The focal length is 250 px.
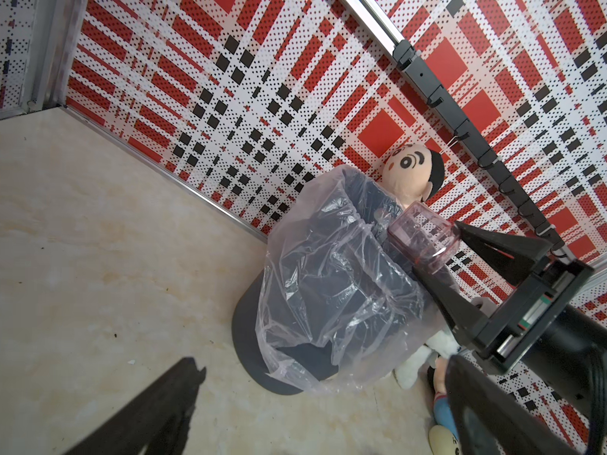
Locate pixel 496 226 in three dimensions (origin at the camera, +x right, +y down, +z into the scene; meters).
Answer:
(0.492, -0.001, 0.619)

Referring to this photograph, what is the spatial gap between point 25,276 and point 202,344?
0.209 m

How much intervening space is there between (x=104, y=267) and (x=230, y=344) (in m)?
0.202

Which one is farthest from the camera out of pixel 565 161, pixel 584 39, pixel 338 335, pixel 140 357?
pixel 565 161

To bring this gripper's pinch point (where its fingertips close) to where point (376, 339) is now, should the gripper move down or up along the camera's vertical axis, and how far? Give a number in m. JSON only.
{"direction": "down", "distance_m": 0.062}

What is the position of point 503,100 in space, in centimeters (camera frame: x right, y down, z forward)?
(38.0, -22.6, 45.8)

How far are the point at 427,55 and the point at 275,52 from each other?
0.268 metres

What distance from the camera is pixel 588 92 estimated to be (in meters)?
0.436

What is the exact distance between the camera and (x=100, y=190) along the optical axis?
17.12 inches

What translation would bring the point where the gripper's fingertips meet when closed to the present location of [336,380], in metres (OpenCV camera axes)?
(0.039, 0.143, 0.249)

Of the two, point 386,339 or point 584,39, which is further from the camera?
point 584,39

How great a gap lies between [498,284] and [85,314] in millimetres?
920

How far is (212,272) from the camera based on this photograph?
0.471 meters

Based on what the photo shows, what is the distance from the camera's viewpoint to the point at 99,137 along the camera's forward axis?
1.638 ft

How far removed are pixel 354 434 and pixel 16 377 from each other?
0.453 metres

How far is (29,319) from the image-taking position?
0.290 m

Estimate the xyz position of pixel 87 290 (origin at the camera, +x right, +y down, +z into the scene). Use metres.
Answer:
(-0.267, 0.073, 0.337)

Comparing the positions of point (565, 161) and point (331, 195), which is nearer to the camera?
point (331, 195)

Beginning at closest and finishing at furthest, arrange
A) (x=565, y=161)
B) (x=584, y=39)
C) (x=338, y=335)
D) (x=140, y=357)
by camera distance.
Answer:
1. (x=338, y=335)
2. (x=140, y=357)
3. (x=584, y=39)
4. (x=565, y=161)

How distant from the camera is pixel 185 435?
3.64 inches

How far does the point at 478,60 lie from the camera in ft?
1.404

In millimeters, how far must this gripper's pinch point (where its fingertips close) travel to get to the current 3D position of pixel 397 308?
182

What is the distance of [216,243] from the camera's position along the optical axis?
1.711 feet

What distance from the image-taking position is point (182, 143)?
0.564m

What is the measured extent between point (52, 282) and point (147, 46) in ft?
1.264

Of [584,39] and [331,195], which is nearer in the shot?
[331,195]

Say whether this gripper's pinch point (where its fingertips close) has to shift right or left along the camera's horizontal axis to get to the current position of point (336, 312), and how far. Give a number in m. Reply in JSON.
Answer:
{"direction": "right", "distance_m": 0.029}
